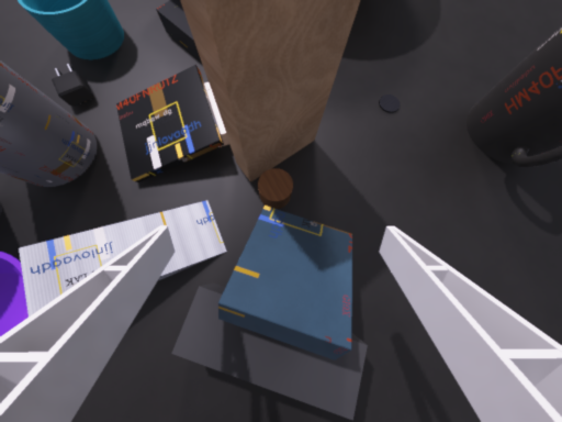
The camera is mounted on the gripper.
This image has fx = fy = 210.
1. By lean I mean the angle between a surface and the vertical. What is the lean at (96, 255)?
71 degrees
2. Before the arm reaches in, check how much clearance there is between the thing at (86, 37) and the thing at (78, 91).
2 cm
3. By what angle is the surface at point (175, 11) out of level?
0 degrees
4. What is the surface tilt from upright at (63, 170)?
0 degrees
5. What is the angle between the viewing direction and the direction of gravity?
15 degrees
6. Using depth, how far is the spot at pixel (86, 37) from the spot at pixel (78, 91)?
6 cm
